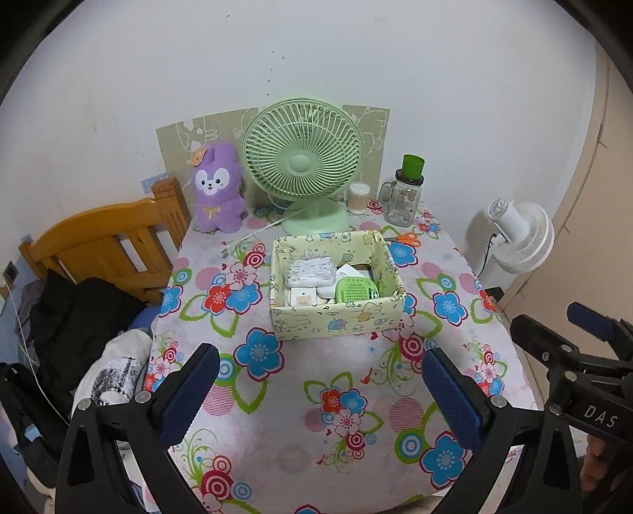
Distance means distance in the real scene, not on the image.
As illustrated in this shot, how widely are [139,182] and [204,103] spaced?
0.297 metres

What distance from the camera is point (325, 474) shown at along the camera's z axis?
25.4 centimetres

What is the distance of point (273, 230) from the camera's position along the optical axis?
0.594 m

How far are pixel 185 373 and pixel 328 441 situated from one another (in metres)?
0.292

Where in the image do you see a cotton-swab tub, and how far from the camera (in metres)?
(358,198), 0.608 metres

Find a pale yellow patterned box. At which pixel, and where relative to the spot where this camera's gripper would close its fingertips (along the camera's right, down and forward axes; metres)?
[340,320], offset (0.033, 0.031, 0.224)

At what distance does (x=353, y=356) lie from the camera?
38.0 centimetres

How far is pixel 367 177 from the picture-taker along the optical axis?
2.134ft

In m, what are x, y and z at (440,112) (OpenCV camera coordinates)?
(0.342, -0.458, 0.504)

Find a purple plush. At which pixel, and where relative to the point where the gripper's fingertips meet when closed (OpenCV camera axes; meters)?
(218, 190), offset (-0.237, -0.237, 0.382)

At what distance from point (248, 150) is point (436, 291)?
0.461m

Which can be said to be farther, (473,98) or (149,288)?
(149,288)

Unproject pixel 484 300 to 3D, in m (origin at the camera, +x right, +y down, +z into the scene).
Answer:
(0.372, 0.054, 0.453)

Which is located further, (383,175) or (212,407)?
(383,175)

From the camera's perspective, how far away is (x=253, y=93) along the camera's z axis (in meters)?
0.432

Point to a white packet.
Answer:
(311, 271)

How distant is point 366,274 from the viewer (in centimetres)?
49.1

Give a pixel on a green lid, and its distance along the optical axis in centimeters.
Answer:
(413, 167), 49.2 centimeters

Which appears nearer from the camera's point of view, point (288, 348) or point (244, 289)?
point (288, 348)

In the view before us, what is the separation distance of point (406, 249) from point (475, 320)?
0.770 feet

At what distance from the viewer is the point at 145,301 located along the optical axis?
0.827 meters

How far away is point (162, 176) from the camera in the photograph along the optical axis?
1.737ft

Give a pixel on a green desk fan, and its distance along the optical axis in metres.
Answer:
[303,166], 0.384 metres
